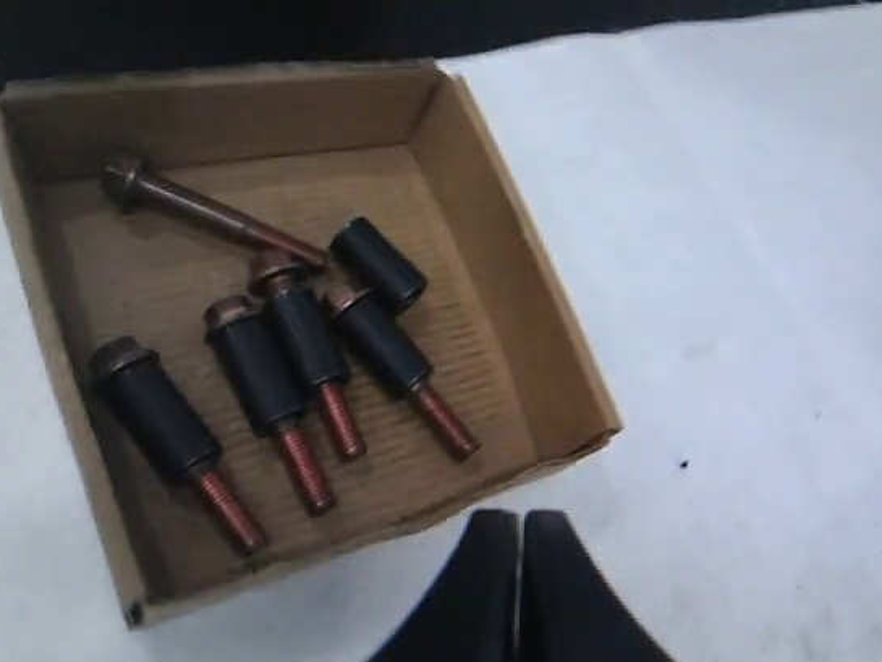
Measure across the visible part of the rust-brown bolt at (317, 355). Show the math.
Physical size ≈ 7.0 cm
Endpoints: (262, 251), (363, 440)
Size in the image = √((363 - 262)² + (440 - 251)²) = 214 px
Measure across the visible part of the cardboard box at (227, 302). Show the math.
Physical size ≈ 15.5 cm
Endpoints: (47, 365), (520, 202)
Size in the image = √((520 - 47)² + (365 - 202)²) = 500 px
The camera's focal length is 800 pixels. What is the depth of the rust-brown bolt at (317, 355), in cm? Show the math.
Depth = focal length · physical size / size in the image = 800 · 7.0 / 214 = 26.2 cm
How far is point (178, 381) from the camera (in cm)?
25.0
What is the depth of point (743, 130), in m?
0.42
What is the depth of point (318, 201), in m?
0.30
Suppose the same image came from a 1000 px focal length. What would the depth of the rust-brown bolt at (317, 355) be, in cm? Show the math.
Depth = focal length · physical size / size in the image = 1000 · 7.0 / 214 = 32.7 cm
